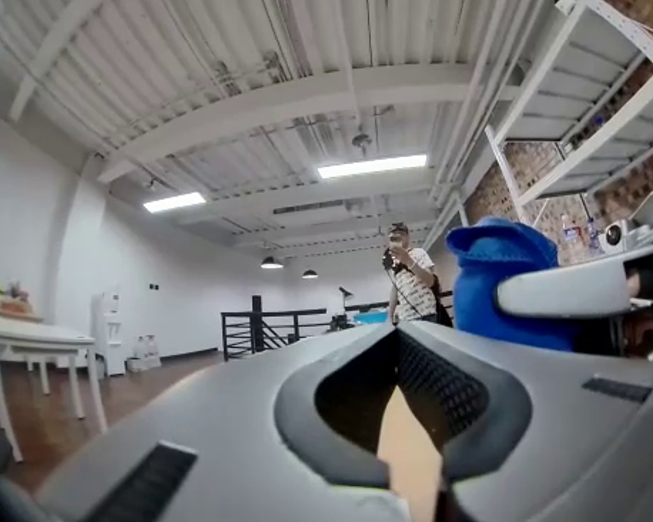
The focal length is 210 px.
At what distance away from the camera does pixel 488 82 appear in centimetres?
109.9

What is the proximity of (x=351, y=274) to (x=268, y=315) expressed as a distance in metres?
1.93

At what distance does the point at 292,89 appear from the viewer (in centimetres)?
152.6

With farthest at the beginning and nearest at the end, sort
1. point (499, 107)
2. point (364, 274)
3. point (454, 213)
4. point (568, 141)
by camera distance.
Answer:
1. point (364, 274)
2. point (454, 213)
3. point (499, 107)
4. point (568, 141)

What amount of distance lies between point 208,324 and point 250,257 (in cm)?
183.9

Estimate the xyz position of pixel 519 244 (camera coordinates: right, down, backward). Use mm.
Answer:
(108, -5, -91)

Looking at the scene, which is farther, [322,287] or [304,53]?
[322,287]

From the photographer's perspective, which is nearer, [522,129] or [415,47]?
[522,129]

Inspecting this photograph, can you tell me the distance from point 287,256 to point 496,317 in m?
5.10

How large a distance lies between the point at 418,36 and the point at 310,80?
3.263ft

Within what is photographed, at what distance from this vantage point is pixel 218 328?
14.537 feet

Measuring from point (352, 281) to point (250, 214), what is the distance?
2.46 metres

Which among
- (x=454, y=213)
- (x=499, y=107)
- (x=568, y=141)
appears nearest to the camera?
(x=568, y=141)

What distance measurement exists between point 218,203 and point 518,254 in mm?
4249

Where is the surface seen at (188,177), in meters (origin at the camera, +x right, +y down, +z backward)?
(-2.151, -1.150, -3.039)

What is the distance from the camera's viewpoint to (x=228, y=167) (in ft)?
9.46

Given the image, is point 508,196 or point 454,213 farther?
point 454,213

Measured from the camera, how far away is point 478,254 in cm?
10.4

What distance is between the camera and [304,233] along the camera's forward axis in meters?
4.63

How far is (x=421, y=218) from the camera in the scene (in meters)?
3.92

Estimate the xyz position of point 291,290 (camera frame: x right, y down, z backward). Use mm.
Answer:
(-782, 654, -5009)

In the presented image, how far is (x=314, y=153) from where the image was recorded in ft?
8.58

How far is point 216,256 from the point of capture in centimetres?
466.6
